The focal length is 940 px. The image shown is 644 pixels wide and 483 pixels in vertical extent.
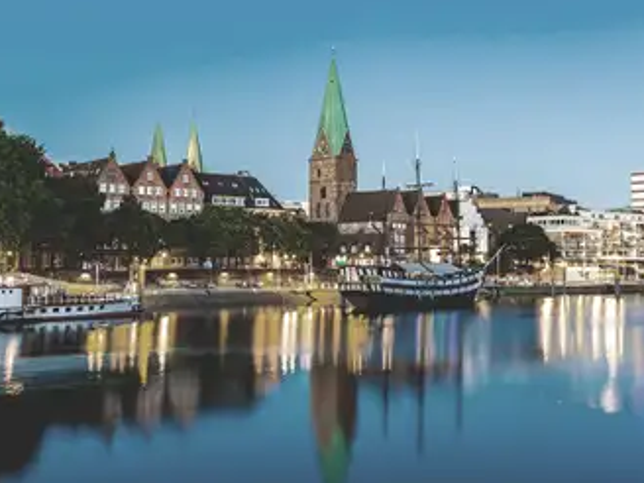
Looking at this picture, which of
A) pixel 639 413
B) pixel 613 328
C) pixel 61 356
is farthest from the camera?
pixel 613 328

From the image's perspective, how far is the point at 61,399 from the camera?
30459 millimetres

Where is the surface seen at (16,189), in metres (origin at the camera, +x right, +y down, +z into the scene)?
(-23.22, -3.99, 69.72)

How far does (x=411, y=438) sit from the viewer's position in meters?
26.7

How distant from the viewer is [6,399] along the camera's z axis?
98.5ft

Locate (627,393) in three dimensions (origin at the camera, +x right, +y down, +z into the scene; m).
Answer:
(11.34, 5.71, 36.33)

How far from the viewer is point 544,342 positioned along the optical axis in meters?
58.1

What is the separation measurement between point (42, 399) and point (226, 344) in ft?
71.6

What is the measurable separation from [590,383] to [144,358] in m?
19.5

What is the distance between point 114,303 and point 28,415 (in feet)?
135

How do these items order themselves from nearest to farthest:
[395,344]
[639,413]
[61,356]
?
[639,413] → [61,356] → [395,344]

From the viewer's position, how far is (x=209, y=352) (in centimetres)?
4702

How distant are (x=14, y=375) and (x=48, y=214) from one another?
4326 centimetres

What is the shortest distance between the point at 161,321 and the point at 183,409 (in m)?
40.0

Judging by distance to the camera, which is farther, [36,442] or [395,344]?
[395,344]

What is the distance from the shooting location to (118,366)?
39.6 m

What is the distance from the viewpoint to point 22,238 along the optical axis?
74486 mm

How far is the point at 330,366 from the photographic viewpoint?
43147mm

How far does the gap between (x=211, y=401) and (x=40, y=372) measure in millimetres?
9199

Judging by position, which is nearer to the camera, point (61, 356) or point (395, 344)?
point (61, 356)

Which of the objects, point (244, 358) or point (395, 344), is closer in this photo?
point (244, 358)

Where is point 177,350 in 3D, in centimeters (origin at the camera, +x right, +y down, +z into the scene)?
(-736, 557, 4738)

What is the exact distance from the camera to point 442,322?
74663 mm
